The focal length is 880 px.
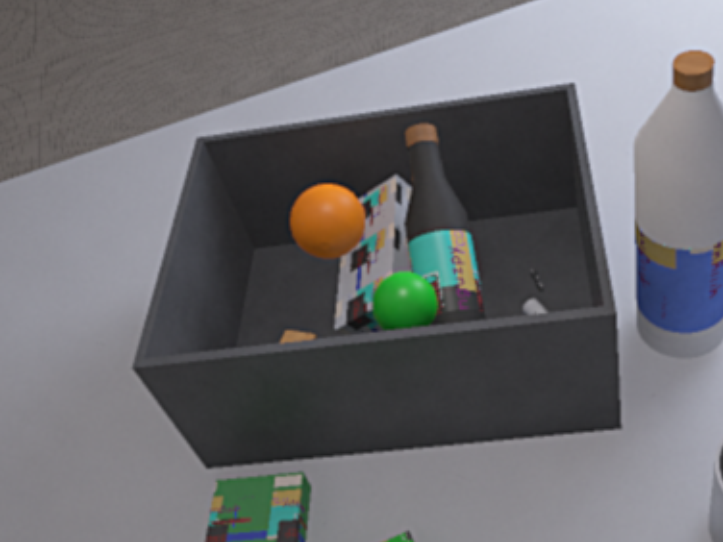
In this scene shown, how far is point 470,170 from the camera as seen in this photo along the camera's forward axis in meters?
0.95

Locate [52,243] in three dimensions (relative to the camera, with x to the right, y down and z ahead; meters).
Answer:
(-0.393, -0.036, 1.166)

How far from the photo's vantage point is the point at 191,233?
2.907 ft

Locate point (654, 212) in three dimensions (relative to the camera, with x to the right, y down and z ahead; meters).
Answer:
(0.239, -0.048, 0.702)

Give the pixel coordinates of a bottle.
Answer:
(687, 212)

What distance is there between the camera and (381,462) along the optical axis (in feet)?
2.72

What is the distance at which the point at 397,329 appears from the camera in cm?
74.5

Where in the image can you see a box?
(258,519)

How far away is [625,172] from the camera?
100.8 centimetres

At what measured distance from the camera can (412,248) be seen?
0.81 m

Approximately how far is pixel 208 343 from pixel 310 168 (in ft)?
0.72

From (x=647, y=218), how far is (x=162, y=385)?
0.43 metres

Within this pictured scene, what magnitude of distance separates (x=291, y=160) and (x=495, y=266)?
24.9 centimetres

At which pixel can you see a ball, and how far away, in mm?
(404, 302), 735 mm

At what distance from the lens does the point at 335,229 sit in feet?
2.75

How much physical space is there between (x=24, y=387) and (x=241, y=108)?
490 millimetres

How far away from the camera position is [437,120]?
0.90m
